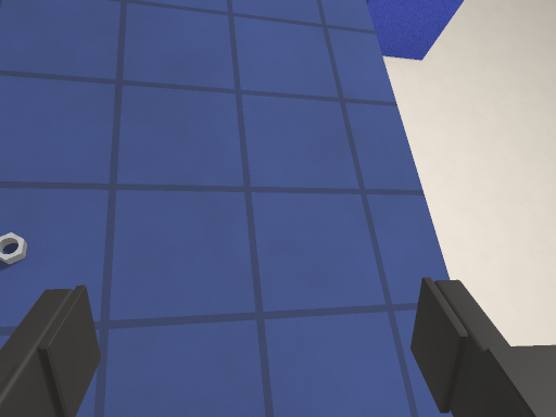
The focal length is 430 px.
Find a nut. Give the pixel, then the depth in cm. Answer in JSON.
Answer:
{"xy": [15, 254], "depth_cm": 16.0}

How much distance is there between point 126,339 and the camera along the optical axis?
161 millimetres

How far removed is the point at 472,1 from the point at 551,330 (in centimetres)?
141.7

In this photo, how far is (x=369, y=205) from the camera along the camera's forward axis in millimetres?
216

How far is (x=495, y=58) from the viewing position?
1.734 metres

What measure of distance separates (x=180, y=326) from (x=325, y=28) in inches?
7.85

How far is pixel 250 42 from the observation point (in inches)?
9.77

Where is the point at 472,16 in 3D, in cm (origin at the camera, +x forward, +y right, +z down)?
(183.1, 82.3, -80.9)

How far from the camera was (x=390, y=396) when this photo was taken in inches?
6.87

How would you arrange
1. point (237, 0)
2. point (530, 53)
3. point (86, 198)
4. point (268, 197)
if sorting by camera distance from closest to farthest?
point (86, 198), point (268, 197), point (237, 0), point (530, 53)

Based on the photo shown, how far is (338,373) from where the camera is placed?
17.4 cm

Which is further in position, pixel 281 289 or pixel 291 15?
pixel 291 15

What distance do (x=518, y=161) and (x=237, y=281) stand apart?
1566mm

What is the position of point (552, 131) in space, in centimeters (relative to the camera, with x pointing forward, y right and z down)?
(160.5, 101.5, -28.3)

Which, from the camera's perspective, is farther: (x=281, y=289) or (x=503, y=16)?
(x=503, y=16)

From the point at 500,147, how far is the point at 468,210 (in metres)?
0.328

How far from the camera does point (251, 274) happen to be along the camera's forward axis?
7.25 inches

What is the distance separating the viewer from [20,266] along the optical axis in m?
0.163
